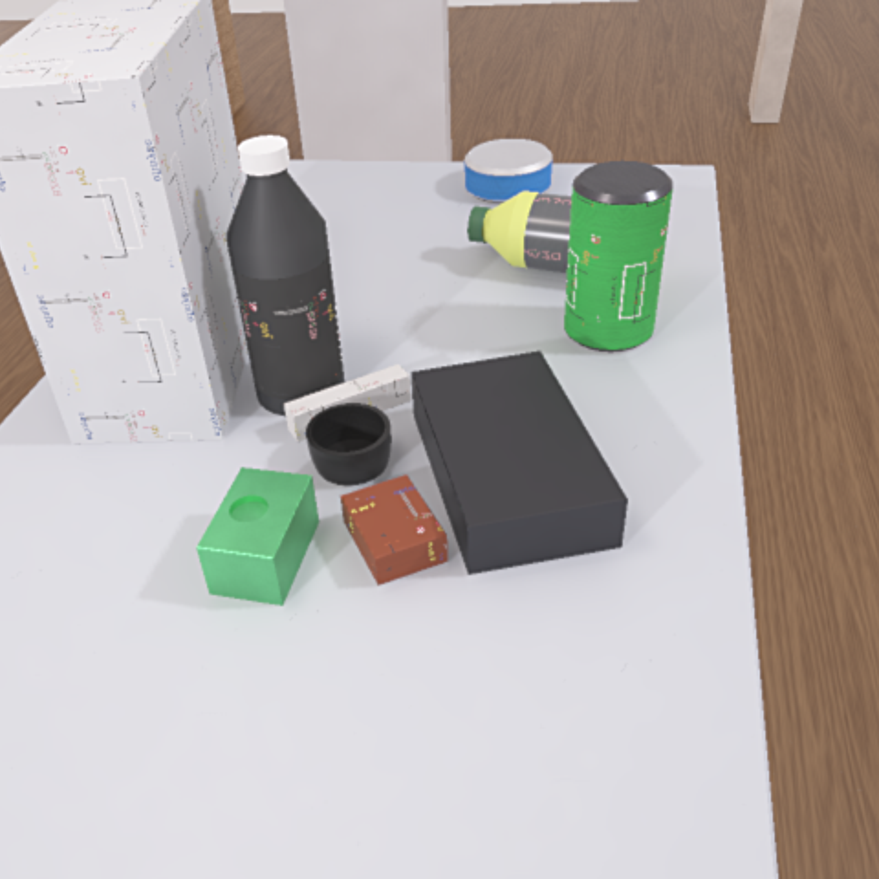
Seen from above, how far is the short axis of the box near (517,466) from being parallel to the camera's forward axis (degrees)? ~77°
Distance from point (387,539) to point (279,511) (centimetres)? ~6.2 centimeters
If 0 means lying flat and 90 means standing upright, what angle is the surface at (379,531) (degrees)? ~0°
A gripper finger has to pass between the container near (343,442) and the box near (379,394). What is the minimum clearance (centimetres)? ~1.0 centimeters
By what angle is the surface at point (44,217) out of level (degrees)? ~90°
